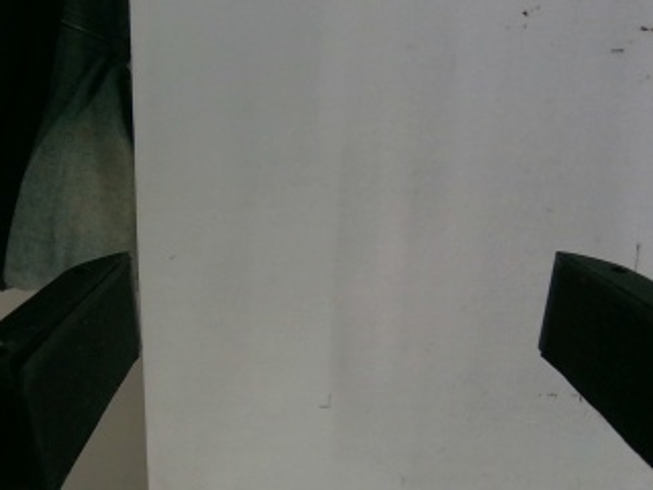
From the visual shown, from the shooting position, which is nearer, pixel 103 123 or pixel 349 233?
pixel 349 233

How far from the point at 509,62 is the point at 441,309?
0.378ft

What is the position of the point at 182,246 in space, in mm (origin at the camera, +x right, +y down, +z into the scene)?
(-75, 1, 226)

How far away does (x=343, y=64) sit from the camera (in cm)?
20.8

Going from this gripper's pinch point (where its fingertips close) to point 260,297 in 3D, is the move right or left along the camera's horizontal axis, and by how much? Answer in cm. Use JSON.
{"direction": "left", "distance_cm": 3.5}

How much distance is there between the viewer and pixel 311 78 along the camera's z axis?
0.211 meters

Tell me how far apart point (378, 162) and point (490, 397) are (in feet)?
0.407

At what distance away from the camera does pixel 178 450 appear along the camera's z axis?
0.780ft

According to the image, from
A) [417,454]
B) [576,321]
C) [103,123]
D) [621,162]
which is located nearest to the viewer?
[576,321]

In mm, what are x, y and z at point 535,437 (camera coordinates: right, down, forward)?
(99, 92, 216)

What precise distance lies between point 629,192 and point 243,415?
0.691 feet

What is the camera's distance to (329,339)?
22.3 cm

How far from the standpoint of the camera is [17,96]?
12.55 inches

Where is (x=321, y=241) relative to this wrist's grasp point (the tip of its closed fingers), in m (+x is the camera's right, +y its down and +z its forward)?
(-0.004, -0.008, 0.105)

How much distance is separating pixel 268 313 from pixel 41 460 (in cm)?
16.6

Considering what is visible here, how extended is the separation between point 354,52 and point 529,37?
0.251 ft

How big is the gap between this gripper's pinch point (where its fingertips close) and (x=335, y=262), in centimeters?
10.6

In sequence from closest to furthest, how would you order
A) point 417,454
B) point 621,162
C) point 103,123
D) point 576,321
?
point 576,321, point 621,162, point 417,454, point 103,123

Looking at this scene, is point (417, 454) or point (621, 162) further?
point (417, 454)

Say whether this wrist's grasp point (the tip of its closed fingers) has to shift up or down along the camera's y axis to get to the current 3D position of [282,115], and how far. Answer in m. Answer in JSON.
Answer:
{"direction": "up", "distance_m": 0.069}

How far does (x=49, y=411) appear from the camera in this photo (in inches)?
2.40

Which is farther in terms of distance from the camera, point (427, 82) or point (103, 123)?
point (103, 123)

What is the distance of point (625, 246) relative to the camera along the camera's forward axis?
20.3 cm

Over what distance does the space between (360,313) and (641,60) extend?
16.3 centimetres

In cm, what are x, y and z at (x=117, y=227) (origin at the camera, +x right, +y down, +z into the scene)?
(-16.1, -1.3, 33.1)

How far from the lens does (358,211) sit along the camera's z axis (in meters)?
0.215

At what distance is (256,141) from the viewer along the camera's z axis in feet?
0.711
